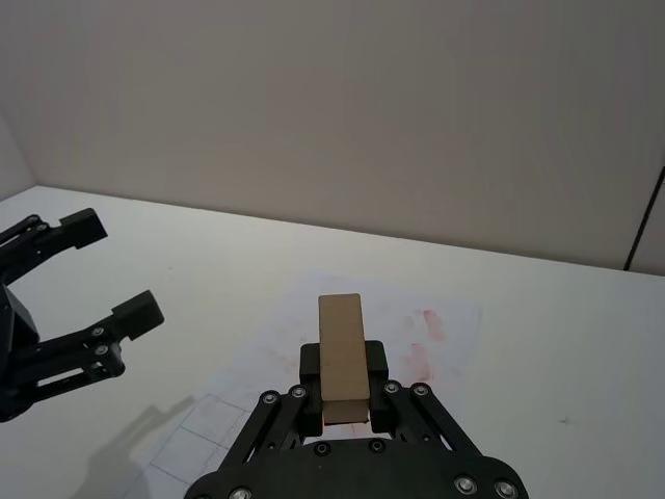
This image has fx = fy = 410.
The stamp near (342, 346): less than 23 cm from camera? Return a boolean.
True
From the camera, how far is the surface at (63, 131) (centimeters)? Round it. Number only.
63
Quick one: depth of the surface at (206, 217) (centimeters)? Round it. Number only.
58
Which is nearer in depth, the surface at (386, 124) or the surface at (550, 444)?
surface at (550, 444)
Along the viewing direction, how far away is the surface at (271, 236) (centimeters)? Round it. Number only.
53
